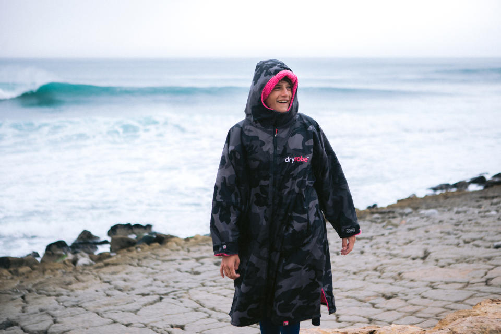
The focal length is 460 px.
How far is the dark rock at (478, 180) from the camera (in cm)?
959.4
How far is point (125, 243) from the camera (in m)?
6.527
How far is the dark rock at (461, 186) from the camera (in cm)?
957.0
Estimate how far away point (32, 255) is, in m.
6.777
